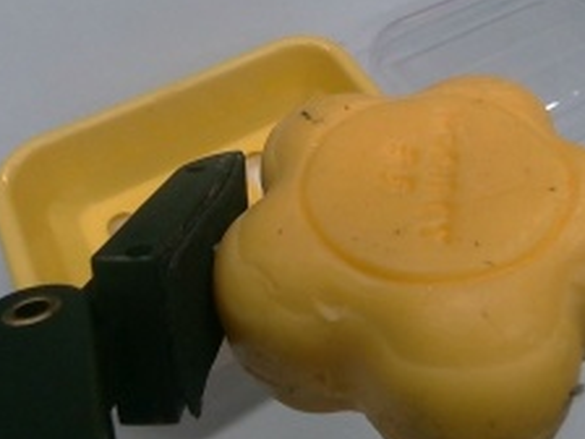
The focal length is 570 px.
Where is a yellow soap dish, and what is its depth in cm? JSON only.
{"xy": [103, 158], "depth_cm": 19.8}
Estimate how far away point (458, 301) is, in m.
0.063
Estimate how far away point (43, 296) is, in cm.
6.7
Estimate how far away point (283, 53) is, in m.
0.215
